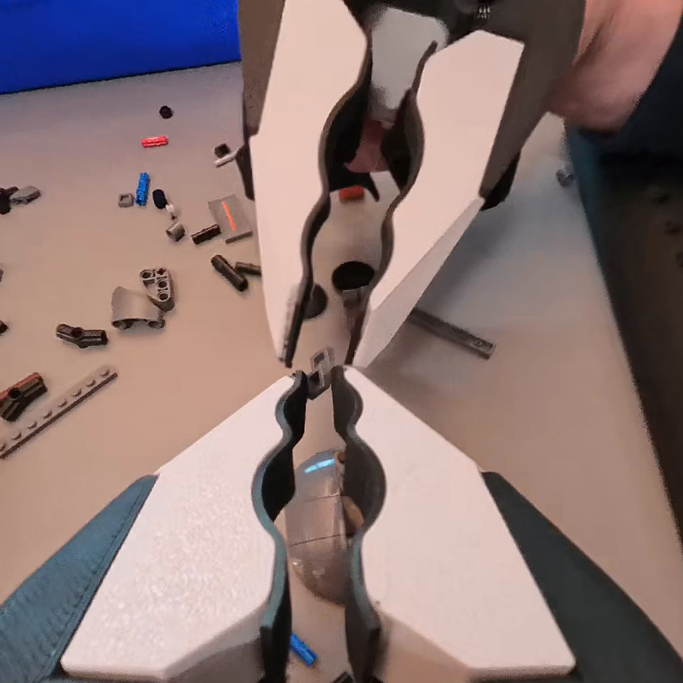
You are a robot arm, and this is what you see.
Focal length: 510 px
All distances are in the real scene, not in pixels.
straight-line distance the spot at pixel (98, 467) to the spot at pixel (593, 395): 23.2 cm
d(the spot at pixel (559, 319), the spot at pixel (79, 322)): 24.7 cm
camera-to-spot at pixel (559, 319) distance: 27.0 cm
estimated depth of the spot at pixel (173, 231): 29.3 cm
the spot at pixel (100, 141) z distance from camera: 34.7 cm
